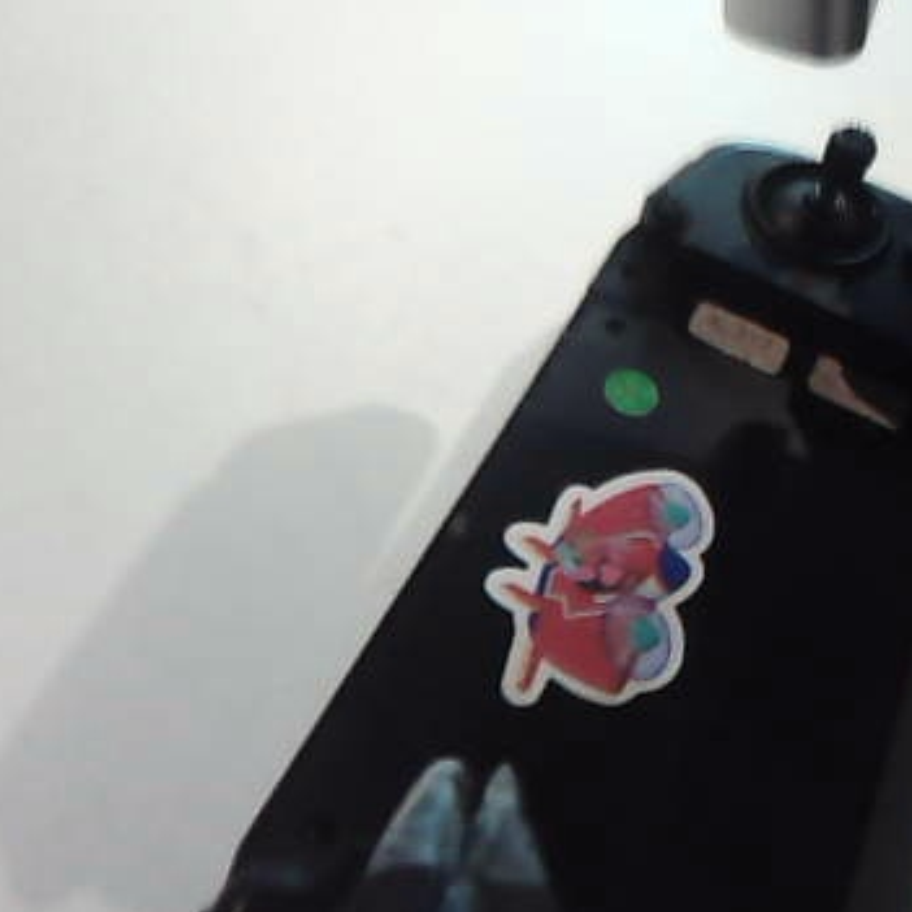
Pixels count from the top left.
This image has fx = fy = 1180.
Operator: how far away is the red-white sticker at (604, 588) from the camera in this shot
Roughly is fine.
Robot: 7 in from the camera.
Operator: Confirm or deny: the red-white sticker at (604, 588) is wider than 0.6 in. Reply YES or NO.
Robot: YES
